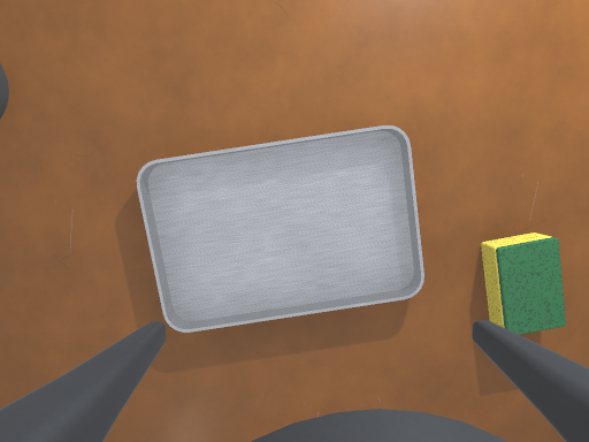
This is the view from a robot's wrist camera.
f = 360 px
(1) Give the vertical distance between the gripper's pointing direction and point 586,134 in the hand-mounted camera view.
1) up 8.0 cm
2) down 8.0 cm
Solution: 1
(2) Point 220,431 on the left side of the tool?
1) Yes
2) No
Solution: 1
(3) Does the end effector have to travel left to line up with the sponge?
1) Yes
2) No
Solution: 2
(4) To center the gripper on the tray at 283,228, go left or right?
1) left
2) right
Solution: 1
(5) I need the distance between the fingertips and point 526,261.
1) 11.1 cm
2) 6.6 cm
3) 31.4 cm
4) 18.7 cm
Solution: 3
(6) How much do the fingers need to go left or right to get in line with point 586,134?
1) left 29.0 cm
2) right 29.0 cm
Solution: 2
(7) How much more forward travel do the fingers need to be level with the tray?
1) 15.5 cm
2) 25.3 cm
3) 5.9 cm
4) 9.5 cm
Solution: 2
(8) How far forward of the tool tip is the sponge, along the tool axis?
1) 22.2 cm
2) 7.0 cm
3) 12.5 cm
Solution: 1
